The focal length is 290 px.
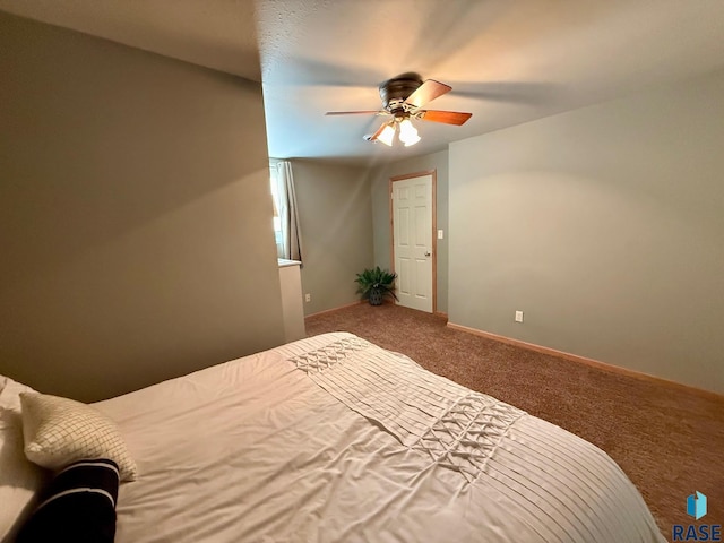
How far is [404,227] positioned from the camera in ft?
14.6

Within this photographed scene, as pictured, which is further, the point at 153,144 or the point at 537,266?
the point at 537,266

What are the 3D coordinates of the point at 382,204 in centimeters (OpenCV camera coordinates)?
(34, -110, 476)

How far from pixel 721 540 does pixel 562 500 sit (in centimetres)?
124

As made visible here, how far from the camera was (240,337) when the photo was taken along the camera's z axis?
2.01m

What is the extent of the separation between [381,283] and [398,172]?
174 centimetres

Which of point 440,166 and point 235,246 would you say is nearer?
point 235,246

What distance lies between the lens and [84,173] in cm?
142

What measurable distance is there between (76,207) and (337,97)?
1709 millimetres

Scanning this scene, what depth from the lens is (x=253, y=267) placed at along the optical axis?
2016 mm

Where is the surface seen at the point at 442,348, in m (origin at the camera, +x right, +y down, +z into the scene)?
(0.88, 0.84, 3.14)

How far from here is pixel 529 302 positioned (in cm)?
303

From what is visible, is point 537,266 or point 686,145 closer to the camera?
point 686,145

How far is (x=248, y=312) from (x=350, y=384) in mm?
996

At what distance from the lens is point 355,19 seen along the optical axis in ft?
4.35

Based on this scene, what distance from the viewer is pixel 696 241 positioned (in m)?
2.10

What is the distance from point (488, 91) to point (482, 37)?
71 centimetres

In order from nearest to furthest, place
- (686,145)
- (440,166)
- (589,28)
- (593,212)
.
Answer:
(589,28) < (686,145) < (593,212) < (440,166)

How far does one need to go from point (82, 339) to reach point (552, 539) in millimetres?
2041

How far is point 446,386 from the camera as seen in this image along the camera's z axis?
52.6 inches

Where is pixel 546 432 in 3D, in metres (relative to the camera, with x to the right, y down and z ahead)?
(0.66, 0.57, 1.03)

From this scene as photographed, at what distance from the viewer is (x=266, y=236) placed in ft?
6.72

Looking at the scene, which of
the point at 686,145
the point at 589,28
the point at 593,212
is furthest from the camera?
the point at 593,212
